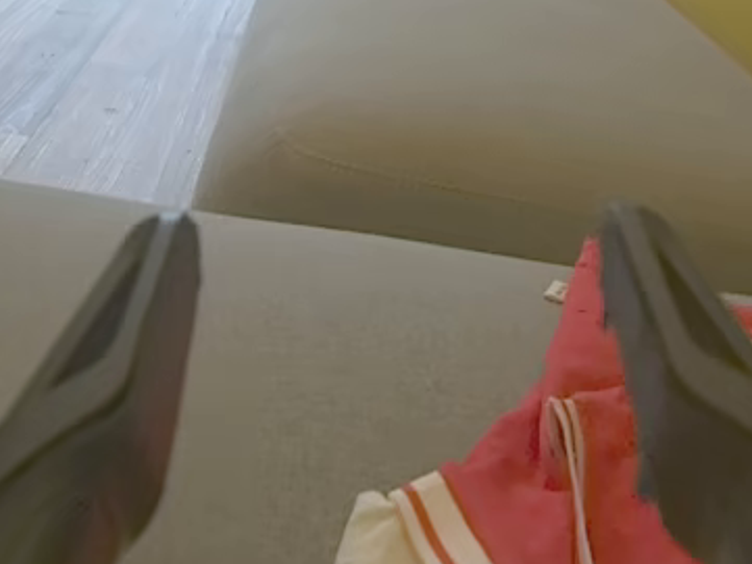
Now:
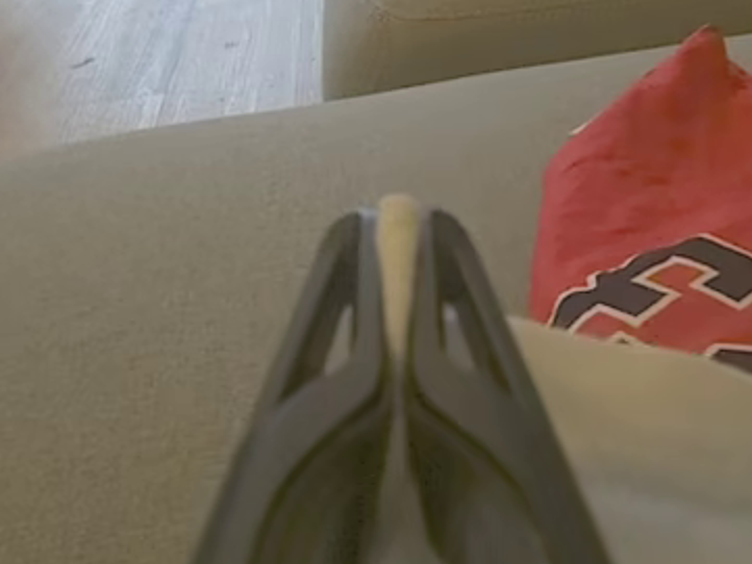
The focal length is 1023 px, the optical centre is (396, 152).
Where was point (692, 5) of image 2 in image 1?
[568, 227]
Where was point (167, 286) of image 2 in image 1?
out of view
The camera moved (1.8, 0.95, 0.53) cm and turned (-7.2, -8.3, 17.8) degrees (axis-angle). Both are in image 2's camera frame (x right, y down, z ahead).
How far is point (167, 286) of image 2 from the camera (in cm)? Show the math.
In image 1: out of view, so can't triangulate
Estimated depth ~ 38.4 cm
